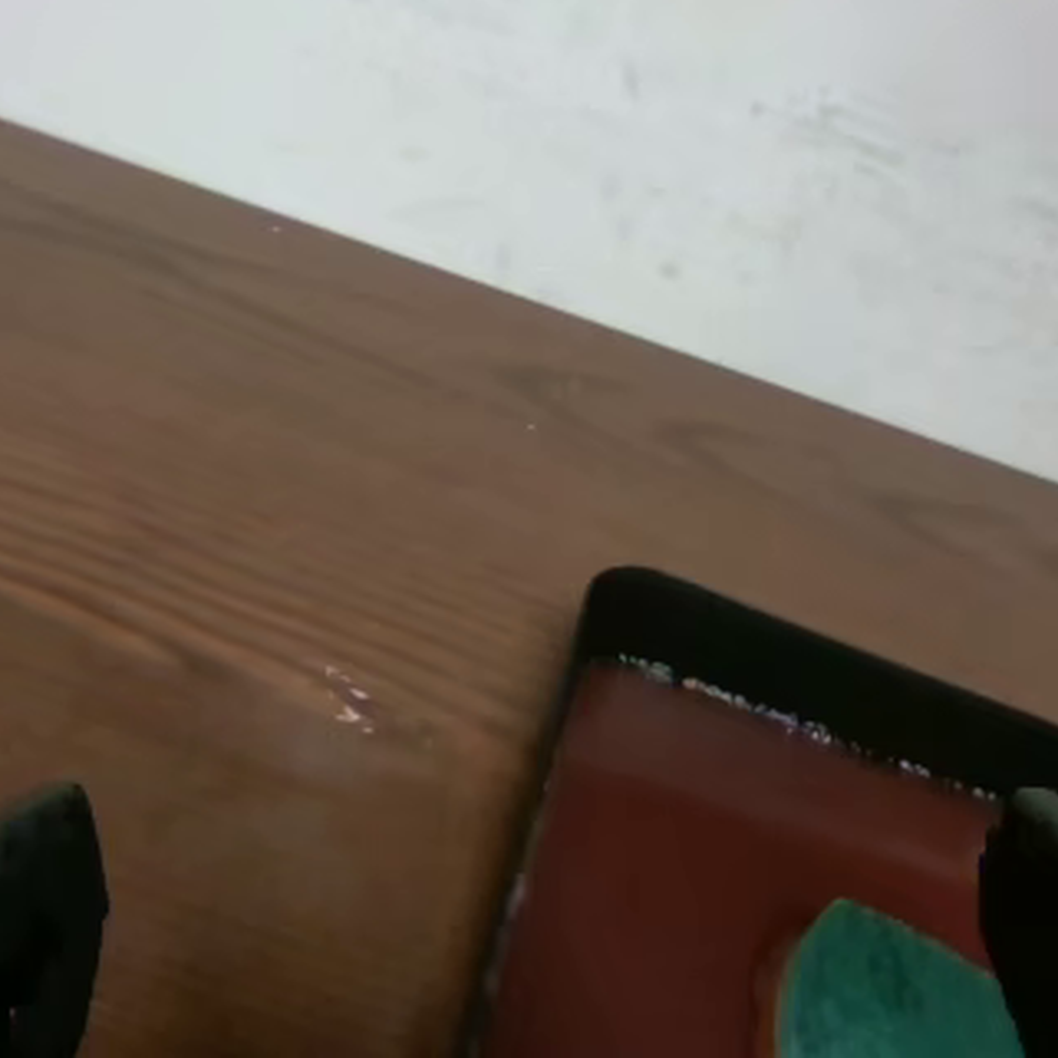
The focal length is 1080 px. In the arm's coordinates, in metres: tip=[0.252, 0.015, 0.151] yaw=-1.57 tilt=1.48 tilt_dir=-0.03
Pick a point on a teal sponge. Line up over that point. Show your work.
Teal sponge: pixel (884, 997)
Where the gripper would land: below the picture
Error right in the picture ~ 0.128 m
Error up in the picture ~ 0.086 m
Picture right, in the arm's axes = (cos(yaw), sin(yaw)) = (cos(-1.57), sin(-1.57)) = (0.001, -1.000)
Picture up, in the arm's axes = (-sin(yaw), cos(yaw)) = (1.000, 0.001)
Move = error right * picture right + error up * picture up = 0.128 * (0.001, -1.000) + 0.086 * (1.000, 0.001) = (0.086, -0.128) m
Target = tip + move = (0.252, 0.015) + (0.086, -0.128) = (0.338, -0.113) m
Distance to move = sqrt(0.086**2 + (-0.128)**2) = 0.154 m
Lined up before moving (within 0.02 m)? 0.154 >= 0.02, so no
